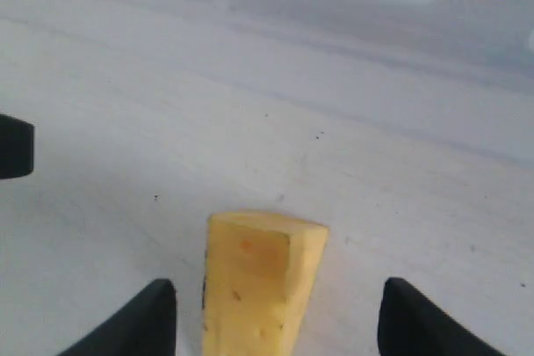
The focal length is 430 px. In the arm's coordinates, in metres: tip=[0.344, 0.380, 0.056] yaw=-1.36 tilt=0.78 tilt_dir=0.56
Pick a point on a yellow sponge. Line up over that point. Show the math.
Yellow sponge: at (259, 299)
Spot straight below the gripper: (322, 324)
Gap right in the picture ≈ -0.016 m
Gap up in the picture ≈ 0.006 m
Picture right, in the arm's axes = (cos(yaw), sin(yaw)) = (cos(-1.36), sin(-1.36)) = (0.209, -0.978)
Picture up, in the arm's axes = (-sin(yaw), cos(yaw)) = (0.978, 0.209)
Move = gap right * picture right + gap up * picture up = -0.016 * (0.209, -0.978) + 0.006 * (0.978, 0.209) = (0.003, 0.017) m
Goal = tip + move = (0.344, 0.380) + (0.003, 0.017) = (0.347, 0.397) m
Distance to move = sqrt(0.003^2 + 0.017^2) = 0.017 m
Lined up already (within 0.02 m)? 0.017 < 0.02, so yes
